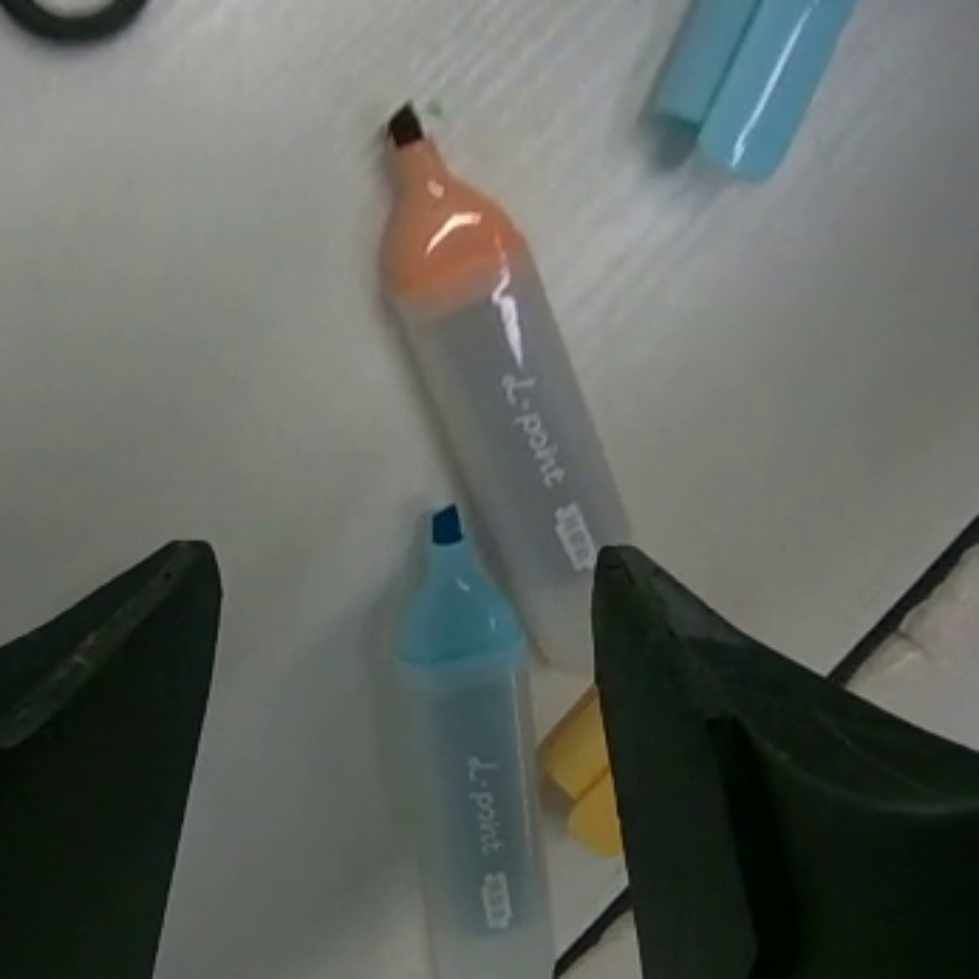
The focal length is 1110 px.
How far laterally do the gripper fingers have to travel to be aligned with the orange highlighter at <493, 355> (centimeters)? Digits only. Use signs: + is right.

1.4

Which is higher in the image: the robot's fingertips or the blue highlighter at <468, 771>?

the robot's fingertips

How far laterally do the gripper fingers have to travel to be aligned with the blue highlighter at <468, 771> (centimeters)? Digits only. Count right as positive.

1.0

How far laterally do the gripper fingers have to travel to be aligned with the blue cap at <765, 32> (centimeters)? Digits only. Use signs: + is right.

5.7

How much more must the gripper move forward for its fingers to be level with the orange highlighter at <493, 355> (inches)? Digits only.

1.7

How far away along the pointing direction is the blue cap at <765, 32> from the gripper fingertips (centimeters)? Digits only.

7.7

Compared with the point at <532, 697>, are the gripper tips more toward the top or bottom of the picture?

top

